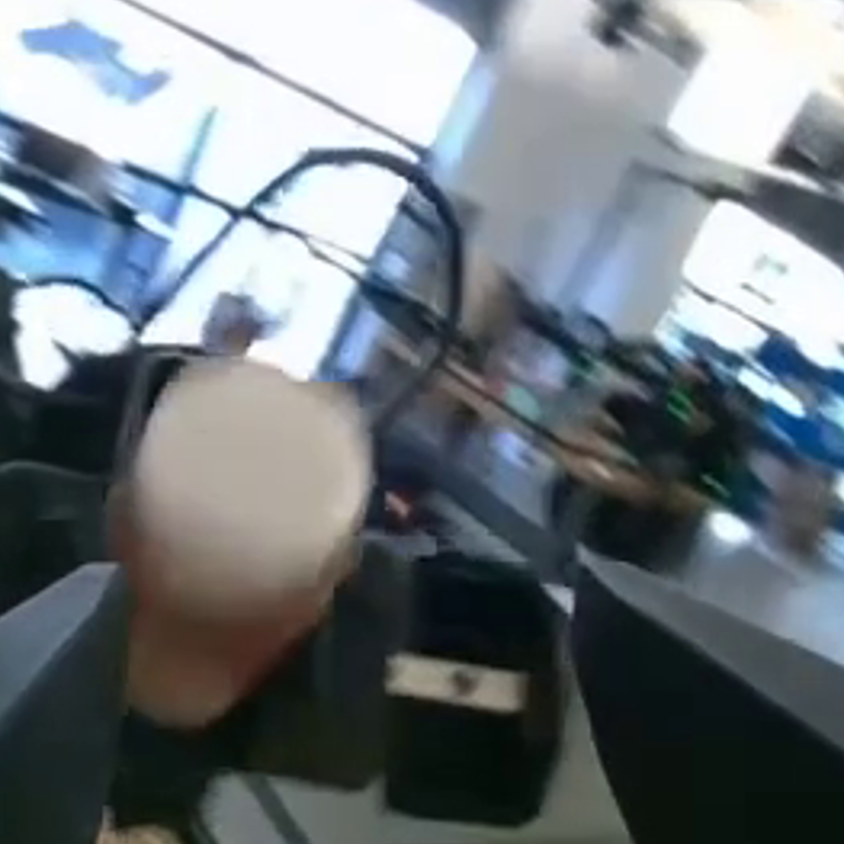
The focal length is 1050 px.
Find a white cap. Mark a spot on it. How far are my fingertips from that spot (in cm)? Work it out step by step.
Where the fingertips would meet: at (378, 613), depth ≈ 10.9 cm
White cap: at (251, 476), depth ≈ 11.8 cm
Forward = object depth - fingertip depth = 11.8 - 10.9 = 0.9 cm
Right of the fingertips ≈ -1.3 cm
Down from the fingertips ≈ -1.4 cm
Straight-line distance = sqrt(forward^2 + right^2 + down^2) = sqrt(0.9^2 + (-1.3)^2 + (-1.4)^2) = 2.1 cm
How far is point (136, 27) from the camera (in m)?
4.73
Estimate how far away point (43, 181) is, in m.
4.62
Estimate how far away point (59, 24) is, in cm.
458.3
